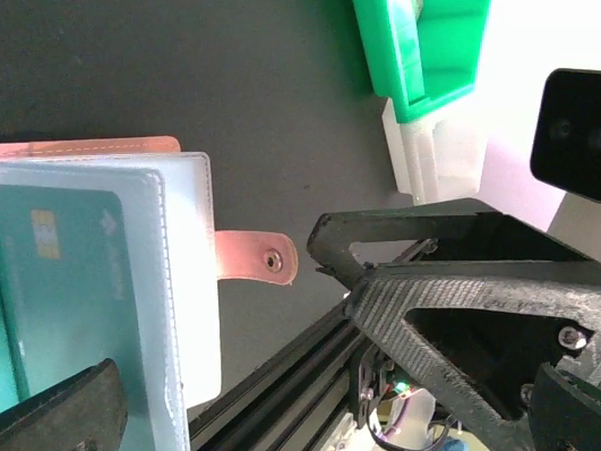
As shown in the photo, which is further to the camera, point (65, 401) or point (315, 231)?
point (315, 231)

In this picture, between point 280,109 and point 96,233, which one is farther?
point 280,109

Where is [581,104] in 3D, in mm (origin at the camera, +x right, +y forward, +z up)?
(96, 146, 41)

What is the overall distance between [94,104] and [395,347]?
0.389 ft

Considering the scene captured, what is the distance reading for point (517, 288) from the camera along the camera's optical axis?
115mm

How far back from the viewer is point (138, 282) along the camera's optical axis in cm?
8.8

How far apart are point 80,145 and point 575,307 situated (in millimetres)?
150

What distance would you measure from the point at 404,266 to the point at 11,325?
0.334 feet

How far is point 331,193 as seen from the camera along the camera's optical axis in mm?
309

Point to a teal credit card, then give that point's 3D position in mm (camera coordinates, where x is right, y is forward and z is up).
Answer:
(46, 291), at (-57, 102, -15)

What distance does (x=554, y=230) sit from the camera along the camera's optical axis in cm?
17.8

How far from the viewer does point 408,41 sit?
12.02 inches

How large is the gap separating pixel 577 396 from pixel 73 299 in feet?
0.33

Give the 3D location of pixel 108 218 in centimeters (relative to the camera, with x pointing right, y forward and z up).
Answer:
(-3.7, 8.7, 0.1)

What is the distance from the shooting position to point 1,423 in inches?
2.66

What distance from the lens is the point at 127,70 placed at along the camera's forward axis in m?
0.15

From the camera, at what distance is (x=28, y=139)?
128 millimetres

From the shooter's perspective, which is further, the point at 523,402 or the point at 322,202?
the point at 322,202
